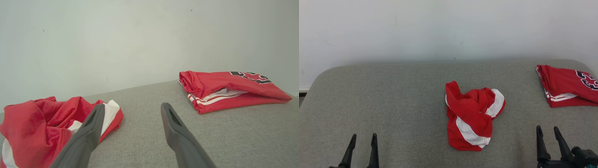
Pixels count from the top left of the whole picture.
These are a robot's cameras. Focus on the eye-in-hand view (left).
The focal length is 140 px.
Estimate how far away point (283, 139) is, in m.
0.205
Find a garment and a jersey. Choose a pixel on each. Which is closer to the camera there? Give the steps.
Garment: pixel (37, 130), depth ≈ 19.3 cm
Jersey: pixel (230, 88), depth ≈ 29.2 cm
Compare the depths: 19.3 < 29.2
Closer: garment
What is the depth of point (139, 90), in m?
0.443
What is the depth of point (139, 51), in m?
0.575
